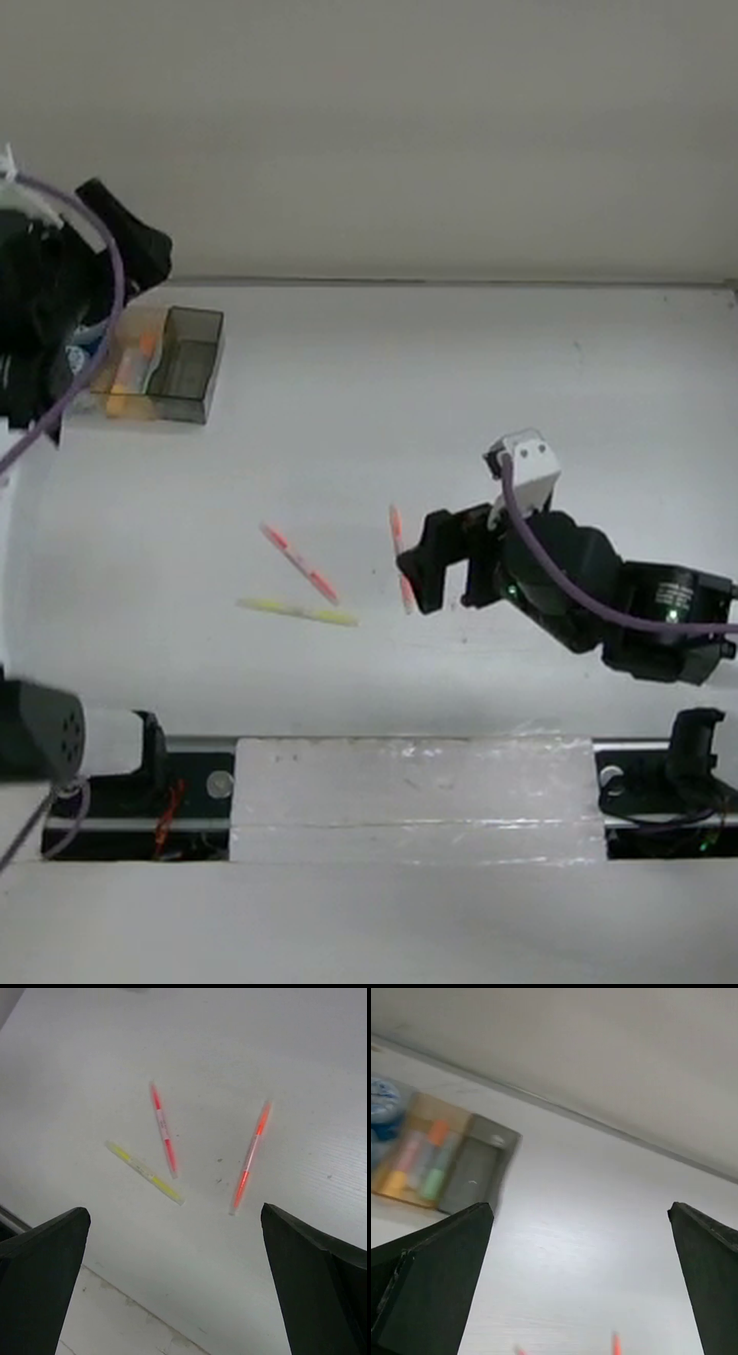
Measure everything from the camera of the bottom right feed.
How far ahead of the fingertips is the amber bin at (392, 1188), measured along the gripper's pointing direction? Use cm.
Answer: 16.4cm.
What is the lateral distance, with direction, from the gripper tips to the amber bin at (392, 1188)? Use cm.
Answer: 27.1cm to the left.
